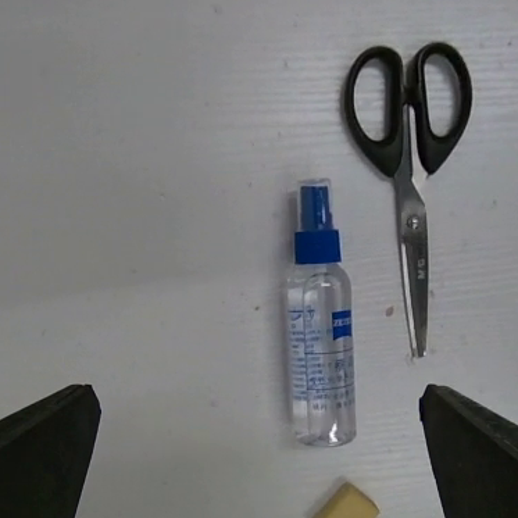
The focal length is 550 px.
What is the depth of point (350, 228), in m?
0.283
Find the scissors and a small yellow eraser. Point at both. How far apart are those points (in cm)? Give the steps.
Scissors: pixel (389, 152), depth ≈ 27.2 cm
Small yellow eraser: pixel (349, 513), depth ≈ 29.6 cm
Offset across the image ≈ 19.0 cm
Depth offset = 29.6 - 27.2 = 2.4 cm
Distance = sqrt(offset across the image^2 + depth offset^2) = sqrt(19.0^2 + 2.4^2) = 19.2 cm
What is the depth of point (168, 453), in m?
0.293
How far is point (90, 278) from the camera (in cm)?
27.6
